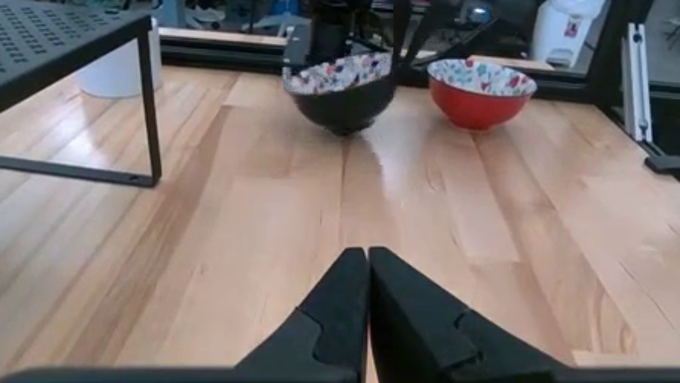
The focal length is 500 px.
Prompt: how far is the spot at pixel [19, 77] from the spot at pixel [334, 295] in real life
Response: ~21.9 centimetres

Prompt: What's the depth of the spot at pixel [19, 77] in this frame?
Response: It's about 22.4 centimetres away.

Prompt: Which sits further from the lens, the spot at pixel [127, 363] or the spot at pixel [334, 295]?
Response: The spot at pixel [127, 363] is the farther one.

